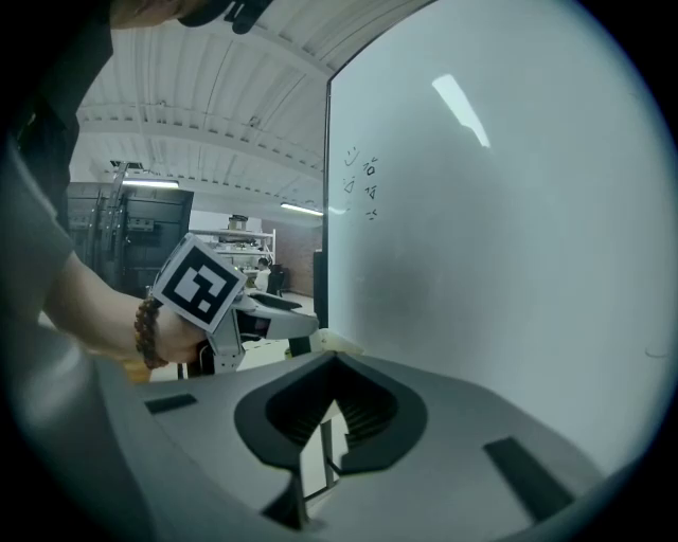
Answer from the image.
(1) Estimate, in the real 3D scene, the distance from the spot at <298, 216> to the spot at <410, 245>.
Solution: roughly 431.3cm
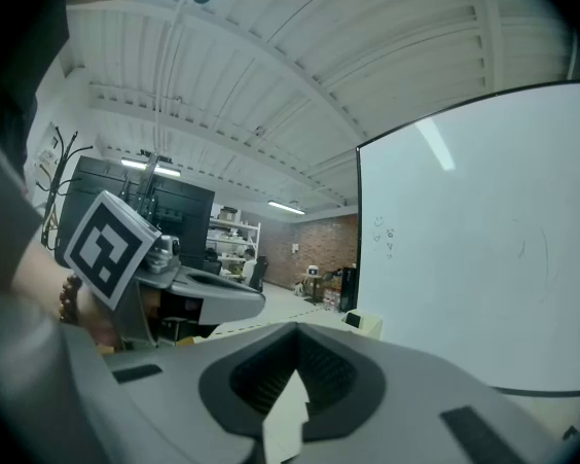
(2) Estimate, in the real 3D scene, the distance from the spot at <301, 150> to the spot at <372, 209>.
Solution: roughly 233.1cm
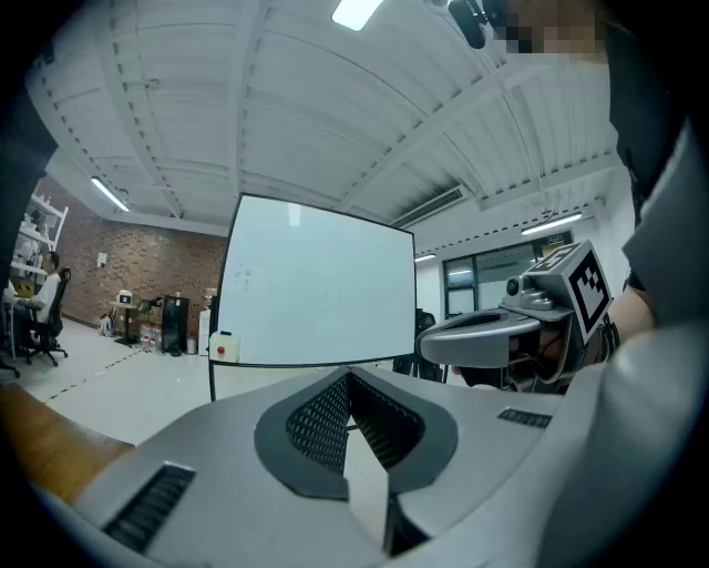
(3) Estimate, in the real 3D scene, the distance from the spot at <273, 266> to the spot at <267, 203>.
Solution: roughly 36.6cm
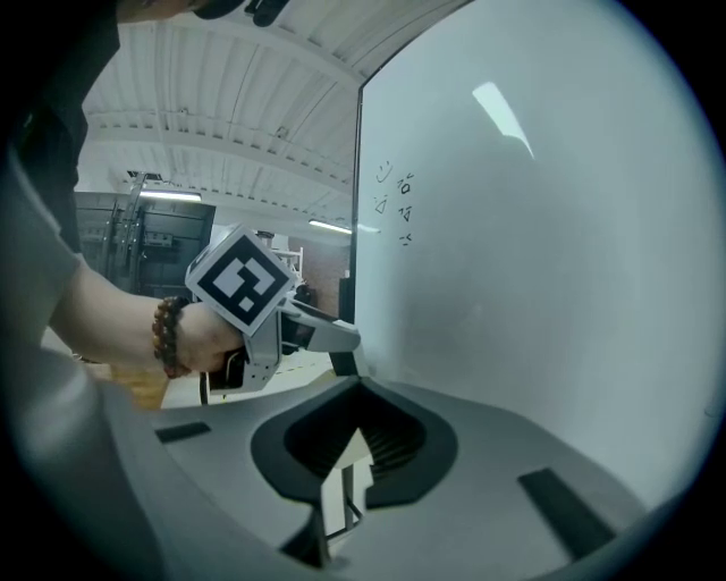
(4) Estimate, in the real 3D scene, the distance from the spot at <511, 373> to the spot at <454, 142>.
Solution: roughly 25.2cm
